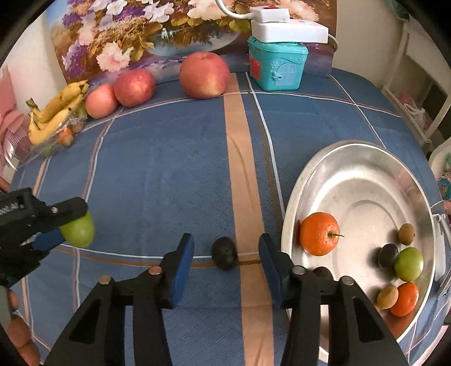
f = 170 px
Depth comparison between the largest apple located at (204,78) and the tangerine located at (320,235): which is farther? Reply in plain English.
The largest apple.
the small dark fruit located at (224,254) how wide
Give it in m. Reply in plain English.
It's about 0.020 m across.
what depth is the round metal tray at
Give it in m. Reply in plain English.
I'd estimate 0.157 m.
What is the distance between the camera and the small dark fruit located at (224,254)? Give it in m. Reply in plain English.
0.124 m or so.
